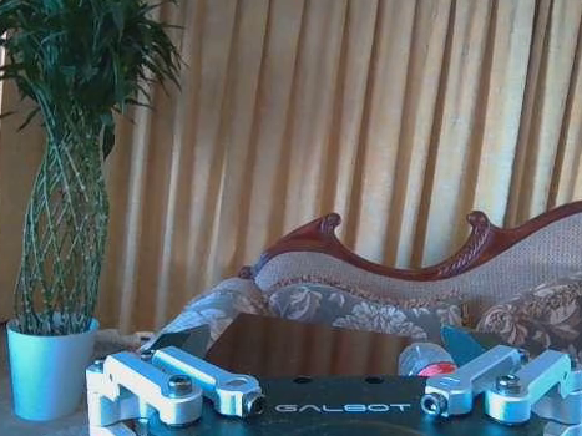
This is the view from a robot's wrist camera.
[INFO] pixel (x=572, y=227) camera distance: 1.816 m
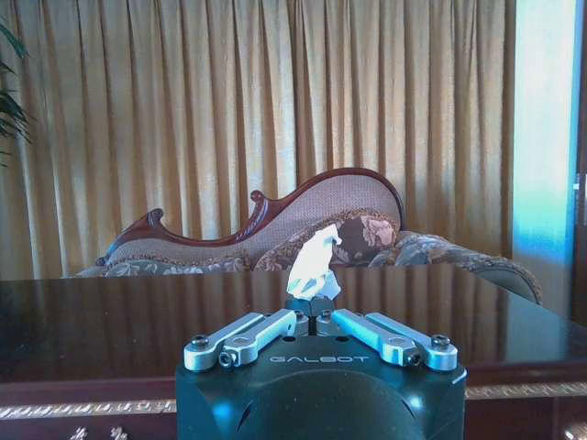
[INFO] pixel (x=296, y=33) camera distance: 2.431 m
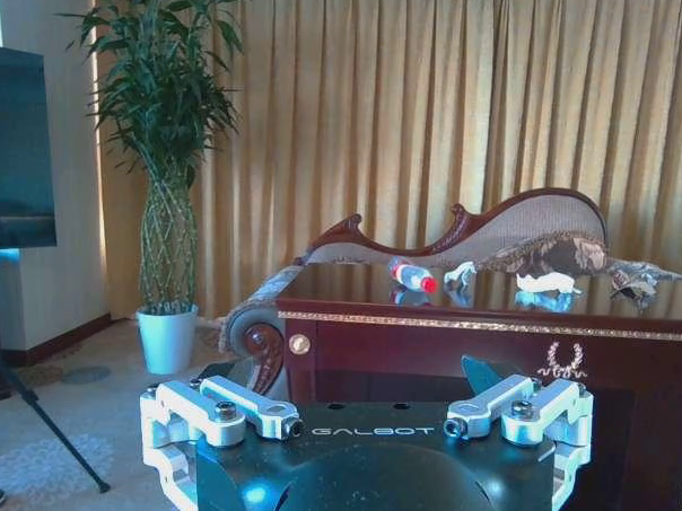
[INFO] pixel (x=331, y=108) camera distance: 2.950 m
